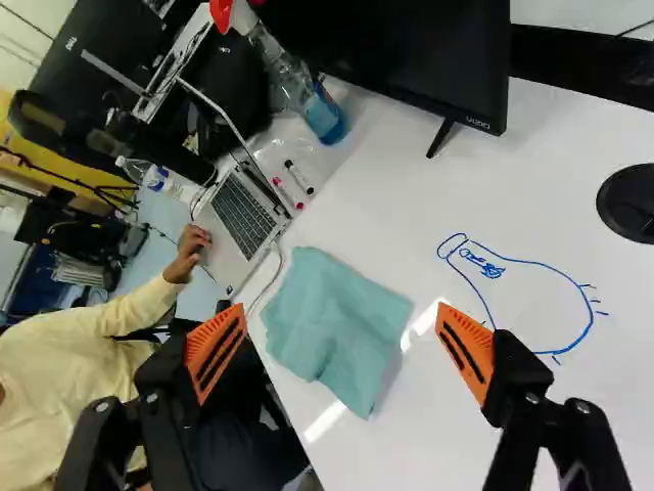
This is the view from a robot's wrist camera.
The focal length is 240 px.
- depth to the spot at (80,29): 105.1 cm
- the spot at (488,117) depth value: 27.8 cm
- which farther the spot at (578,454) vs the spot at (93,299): the spot at (93,299)
